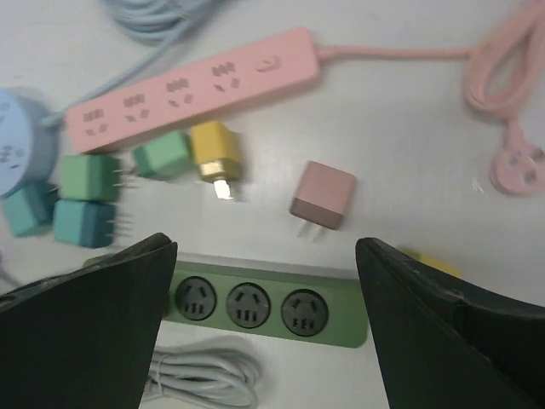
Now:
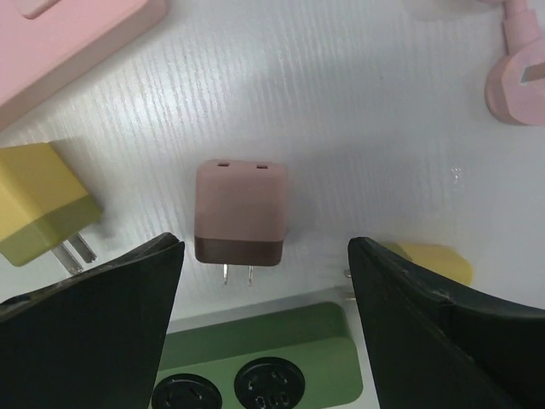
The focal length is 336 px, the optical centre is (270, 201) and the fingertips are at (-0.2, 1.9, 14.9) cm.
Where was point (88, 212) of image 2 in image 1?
[236, 171]
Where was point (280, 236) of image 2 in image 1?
[343, 212]
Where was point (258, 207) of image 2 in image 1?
[335, 190]
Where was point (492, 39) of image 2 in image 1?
[497, 141]
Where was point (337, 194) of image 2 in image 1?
[383, 206]
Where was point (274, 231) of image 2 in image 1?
[341, 207]
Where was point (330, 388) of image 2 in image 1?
[344, 332]
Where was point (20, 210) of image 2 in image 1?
[217, 150]
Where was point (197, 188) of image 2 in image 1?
[303, 170]
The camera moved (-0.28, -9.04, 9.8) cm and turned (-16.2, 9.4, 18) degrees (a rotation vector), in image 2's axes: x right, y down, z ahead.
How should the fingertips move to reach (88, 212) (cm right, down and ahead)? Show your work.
Same point in image 1: (236, 171)
Lens distortion: small
Without the rotation = (236, 171) rotated by (16.2, -9.4, -18) degrees = (151, 92)
Parallax in y = 92 - 212 = -120 px
Pixels from centre = 92 - 201 = -109 px
Depth = (focal length · move down - pixels from centre · move ahead) / parallax = (336 · (-9.04) - (-109) · 9.8) / (-120) = (-3037.44 - (-1068.2)) / (-120) = -1969.24 / (-120) = 16.4 cm
Right of the camera = (x - centre x) · depth / focal length = (88 - 270) · 16.4 / 336 = -8.9 cm
Down from the camera = (y - centre y) · depth / focal length = (212 - 201) · 16.4 / 336 = 0.5 cm
From the fingertips = (right, down, depth) - fingertips = (-8.9, 0.5, 16.4) - (-0.2, 1.9, 14.9) = (-8.7, -1.4, 1.5) cm
Would the fingertips close on that exact spot? no
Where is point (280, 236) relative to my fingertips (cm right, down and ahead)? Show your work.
Same point in image 1: (343, 212)
Lens distortion: small
Without the rotation = (343, 212) rotated by (16.2, -9.4, -18) degrees = (274, 102)
Parallax in y = 102 - 236 = -134 px
Pixels from centre = 102 - 201 = -99 px
Depth = (focal length · move down - pixels from centre · move ahead) / parallax = (336 · (-9.04) - (-99) · 9.8) / (-134) = (-3037.44 - (-970.2)) / (-134) = -2067.24 / (-134) = 15.4 cm
Right of the camera = (x - centre x) · depth / focal length = (280 - 270) · 15.4 / 336 = 0.5 cm
Down from the camera = (y - centre y) · depth / focal length = (236 - 201) · 15.4 / 336 = 1.6 cm
From the fingertips = (right, down, depth) - fingertips = (0.5, 1.6, 15.4) - (-0.2, 1.9, 14.9) = (0.7, -0.3, 0.5) cm
Would the fingertips close on that exact spot? maybe
